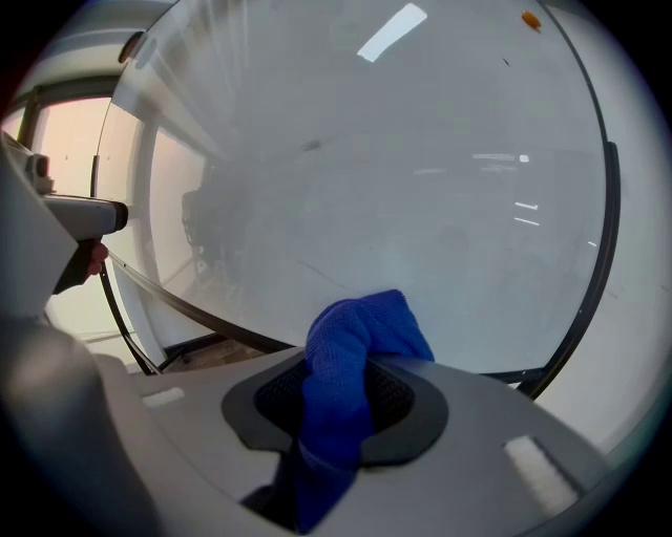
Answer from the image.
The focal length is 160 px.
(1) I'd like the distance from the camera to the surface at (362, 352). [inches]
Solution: It's about 3.2 inches away.
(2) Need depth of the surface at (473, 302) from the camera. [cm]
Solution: The camera is 9.0 centimeters from the surface at (473, 302).
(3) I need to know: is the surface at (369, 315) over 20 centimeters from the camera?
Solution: No
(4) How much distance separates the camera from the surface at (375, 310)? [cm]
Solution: It's 9.5 centimeters away.
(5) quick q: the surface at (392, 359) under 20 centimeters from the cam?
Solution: Yes
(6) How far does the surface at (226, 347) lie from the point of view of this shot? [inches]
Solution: Roughly 37.0 inches.
